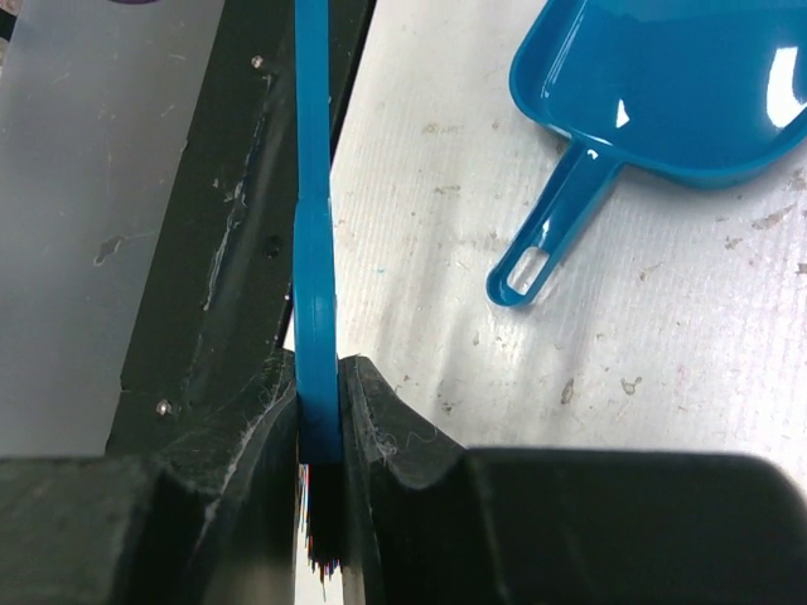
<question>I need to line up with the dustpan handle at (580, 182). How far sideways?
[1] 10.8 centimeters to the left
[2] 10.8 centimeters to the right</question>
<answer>2</answer>
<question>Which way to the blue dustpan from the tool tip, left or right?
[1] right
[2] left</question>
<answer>1</answer>
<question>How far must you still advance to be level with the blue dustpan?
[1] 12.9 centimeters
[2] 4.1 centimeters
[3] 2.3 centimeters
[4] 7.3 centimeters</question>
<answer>1</answer>
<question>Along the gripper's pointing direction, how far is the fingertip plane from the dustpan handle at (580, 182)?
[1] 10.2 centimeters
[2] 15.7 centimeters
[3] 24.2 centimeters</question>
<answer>1</answer>
